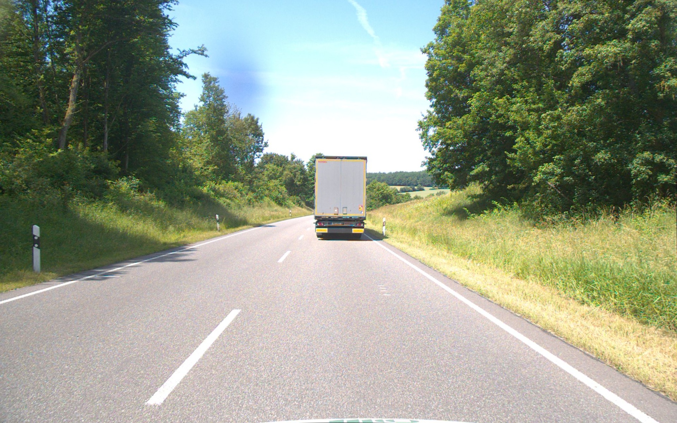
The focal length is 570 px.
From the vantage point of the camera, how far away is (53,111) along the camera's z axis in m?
41.0

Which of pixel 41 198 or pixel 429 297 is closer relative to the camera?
pixel 429 297

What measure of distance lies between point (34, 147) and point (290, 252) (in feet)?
72.2

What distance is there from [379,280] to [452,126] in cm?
2176

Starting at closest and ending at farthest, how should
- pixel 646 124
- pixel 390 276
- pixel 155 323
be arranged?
1. pixel 155 323
2. pixel 390 276
3. pixel 646 124

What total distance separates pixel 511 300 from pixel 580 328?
7.27 ft

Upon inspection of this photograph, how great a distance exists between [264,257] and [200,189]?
149 ft

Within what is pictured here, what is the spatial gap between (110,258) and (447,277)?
9.67 metres

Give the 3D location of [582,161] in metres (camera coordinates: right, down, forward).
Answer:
(8.94, -1.67, 21.35)

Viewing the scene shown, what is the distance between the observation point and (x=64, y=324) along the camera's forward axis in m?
7.54

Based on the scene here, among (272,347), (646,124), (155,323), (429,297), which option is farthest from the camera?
(646,124)

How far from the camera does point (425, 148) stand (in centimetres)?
4033

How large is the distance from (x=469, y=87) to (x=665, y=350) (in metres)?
29.2

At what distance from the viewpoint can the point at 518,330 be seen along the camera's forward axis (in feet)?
24.2

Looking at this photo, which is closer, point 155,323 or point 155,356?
point 155,356

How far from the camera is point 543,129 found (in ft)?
73.9

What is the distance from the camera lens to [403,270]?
14455 millimetres

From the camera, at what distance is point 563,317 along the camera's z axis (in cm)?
784

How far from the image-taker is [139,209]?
34.4 meters

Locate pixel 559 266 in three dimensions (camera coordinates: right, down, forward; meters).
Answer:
(4.35, 1.13, 11.49)

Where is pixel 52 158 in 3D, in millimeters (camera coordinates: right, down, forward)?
(-16899, -2718, 33039)

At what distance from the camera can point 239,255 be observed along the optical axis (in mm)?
18498

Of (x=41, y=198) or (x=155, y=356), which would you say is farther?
(x=41, y=198)
